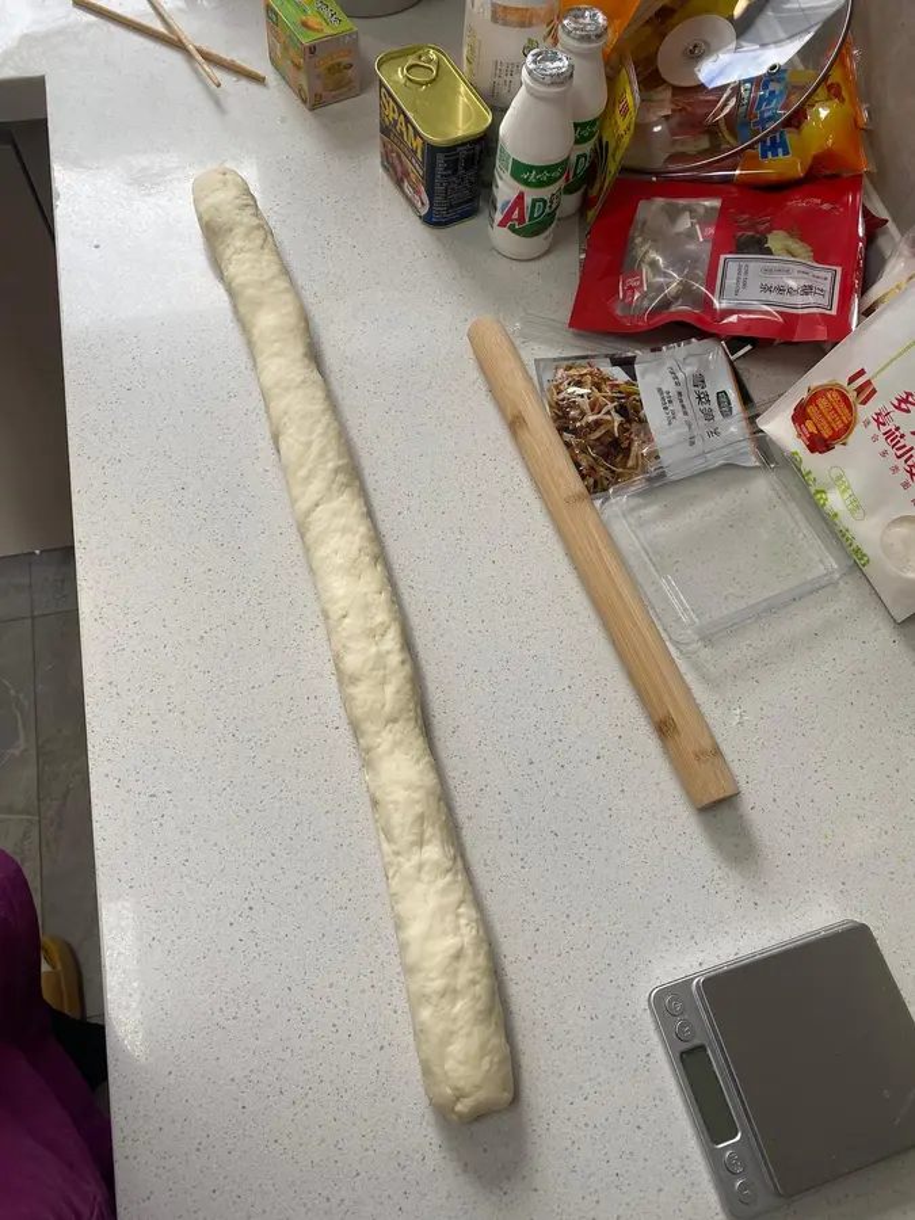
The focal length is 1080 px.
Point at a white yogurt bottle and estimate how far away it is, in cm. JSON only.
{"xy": [533, 157], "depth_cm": 70.0}
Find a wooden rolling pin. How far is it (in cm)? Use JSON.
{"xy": [602, 570], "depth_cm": 67.1}
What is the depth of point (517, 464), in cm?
72.1
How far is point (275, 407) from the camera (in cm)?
69.8
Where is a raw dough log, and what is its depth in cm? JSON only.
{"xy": [370, 670], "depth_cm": 62.8}
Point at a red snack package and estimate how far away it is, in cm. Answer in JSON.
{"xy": [724, 259], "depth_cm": 74.5}
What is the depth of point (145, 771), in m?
0.611
